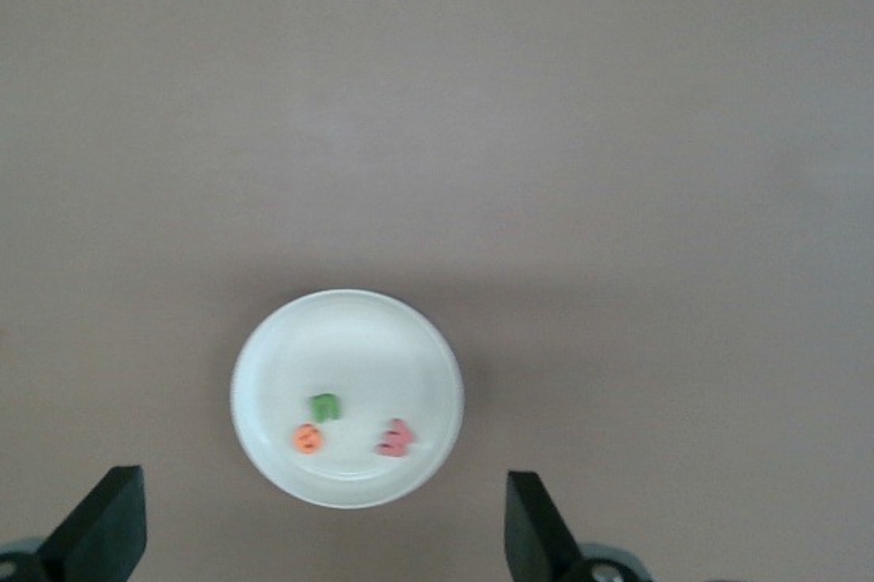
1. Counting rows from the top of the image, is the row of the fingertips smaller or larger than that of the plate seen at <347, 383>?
Larger
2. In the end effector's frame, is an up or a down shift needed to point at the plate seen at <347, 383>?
Down
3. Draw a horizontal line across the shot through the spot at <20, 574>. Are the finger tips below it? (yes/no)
No
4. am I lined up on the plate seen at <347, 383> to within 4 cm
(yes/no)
No
